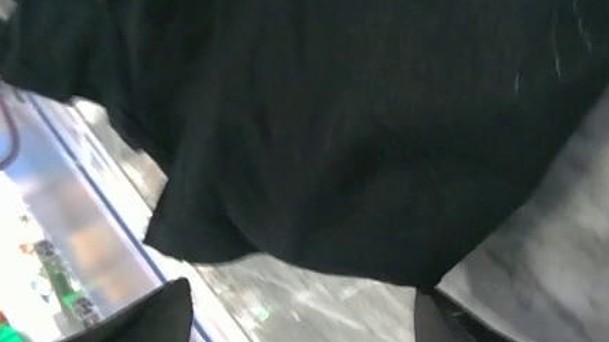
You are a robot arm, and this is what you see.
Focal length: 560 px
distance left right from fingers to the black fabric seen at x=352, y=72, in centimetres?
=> right: 1.2 centimeters
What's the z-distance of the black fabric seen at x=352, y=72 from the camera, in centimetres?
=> about 12.0 centimeters
